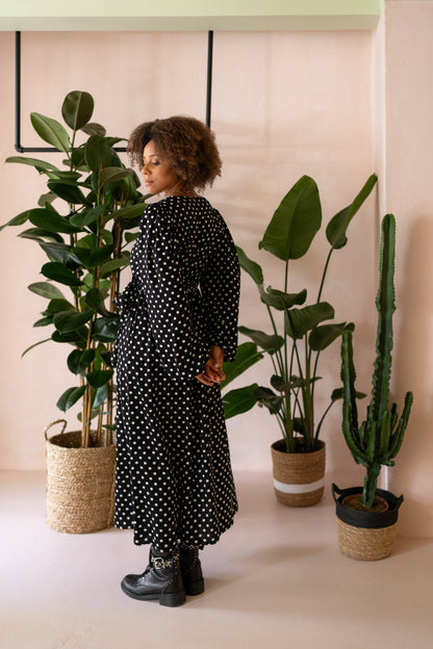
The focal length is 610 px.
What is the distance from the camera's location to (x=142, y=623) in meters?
1.81

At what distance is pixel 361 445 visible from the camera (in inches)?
90.9

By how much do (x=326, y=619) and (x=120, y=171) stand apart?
1.64m

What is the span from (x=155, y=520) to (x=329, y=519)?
1.02m

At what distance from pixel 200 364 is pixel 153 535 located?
56 cm

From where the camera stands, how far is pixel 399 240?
2.43 metres

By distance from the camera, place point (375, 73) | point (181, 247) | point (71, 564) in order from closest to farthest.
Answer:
point (181, 247)
point (71, 564)
point (375, 73)

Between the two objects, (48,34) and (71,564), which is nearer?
(71,564)

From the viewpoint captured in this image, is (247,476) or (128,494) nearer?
(128,494)

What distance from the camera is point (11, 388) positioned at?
10.3 feet

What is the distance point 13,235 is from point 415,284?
1958mm

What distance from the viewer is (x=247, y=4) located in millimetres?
2635

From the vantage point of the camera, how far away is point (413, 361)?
2426 millimetres

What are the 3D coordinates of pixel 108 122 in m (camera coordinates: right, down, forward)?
(-0.53, -1.00, 3.00)

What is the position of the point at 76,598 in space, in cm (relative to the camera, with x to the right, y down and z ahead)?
(-45, 88, 194)

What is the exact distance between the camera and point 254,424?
309cm

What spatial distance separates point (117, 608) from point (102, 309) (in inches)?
40.1

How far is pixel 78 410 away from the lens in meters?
3.13

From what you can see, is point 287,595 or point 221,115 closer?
point 287,595

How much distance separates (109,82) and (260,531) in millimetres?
2209

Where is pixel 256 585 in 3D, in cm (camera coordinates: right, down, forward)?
(13, 87, 203)

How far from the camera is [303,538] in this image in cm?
240

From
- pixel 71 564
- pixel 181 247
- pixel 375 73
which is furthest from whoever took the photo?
pixel 375 73
